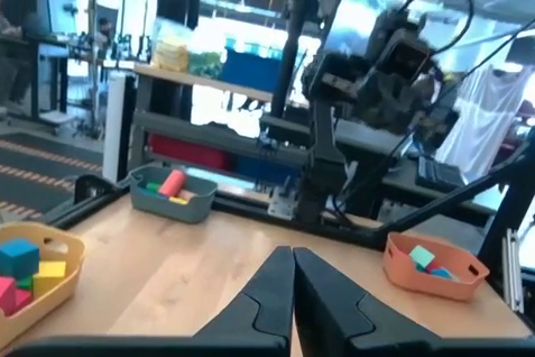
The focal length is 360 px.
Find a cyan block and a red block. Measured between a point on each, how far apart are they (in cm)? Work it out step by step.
Cyan block: at (16, 254), depth ~ 35.8 cm
Red block: at (24, 296), depth ~ 35.0 cm
Offset across the image ~ 4.2 cm
Depth offset = 35.8 - 35.0 = 0.8 cm
Distance = sqrt(offset across the image**2 + depth offset**2) = sqrt(4.2**2 + 0.8**2) = 4.3 cm
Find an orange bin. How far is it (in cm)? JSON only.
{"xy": [454, 258], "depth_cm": 65.9}
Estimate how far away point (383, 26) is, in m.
0.494
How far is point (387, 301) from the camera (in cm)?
54.8
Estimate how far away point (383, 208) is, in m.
1.095
